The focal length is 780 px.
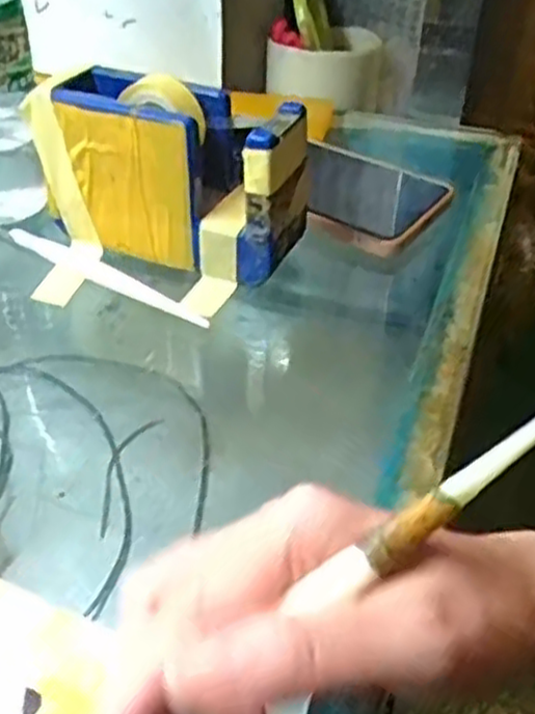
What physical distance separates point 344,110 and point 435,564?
440 millimetres

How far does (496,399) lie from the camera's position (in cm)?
50.6

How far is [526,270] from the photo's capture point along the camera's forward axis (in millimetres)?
477

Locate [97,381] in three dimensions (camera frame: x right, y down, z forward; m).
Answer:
(-0.130, 0.019, 0.592)

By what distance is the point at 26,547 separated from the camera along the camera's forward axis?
0.47 metres

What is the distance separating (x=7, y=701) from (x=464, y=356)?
0.24m

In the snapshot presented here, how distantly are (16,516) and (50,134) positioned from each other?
0.24m

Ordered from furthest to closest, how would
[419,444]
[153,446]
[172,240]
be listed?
1. [153,446]
2. [172,240]
3. [419,444]

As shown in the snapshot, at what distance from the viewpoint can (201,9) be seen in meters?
0.54

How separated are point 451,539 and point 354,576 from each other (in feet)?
0.10

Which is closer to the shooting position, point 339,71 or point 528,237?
point 528,237

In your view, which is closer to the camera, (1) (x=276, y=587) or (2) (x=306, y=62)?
(1) (x=276, y=587)

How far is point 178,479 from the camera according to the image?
1.696ft

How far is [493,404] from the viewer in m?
0.51

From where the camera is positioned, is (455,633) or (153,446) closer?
(455,633)

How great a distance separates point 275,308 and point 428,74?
0.22 meters

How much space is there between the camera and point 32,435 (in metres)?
0.55

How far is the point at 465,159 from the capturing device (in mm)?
527

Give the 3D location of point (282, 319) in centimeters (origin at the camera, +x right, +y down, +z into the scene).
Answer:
(1.2, -3.2, 66.5)

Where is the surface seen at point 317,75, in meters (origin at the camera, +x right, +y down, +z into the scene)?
(0.035, -0.201, 0.562)

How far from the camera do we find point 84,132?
37.9 cm

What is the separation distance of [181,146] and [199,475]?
23.9 centimetres

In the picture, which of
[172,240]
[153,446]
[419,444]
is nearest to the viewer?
[419,444]
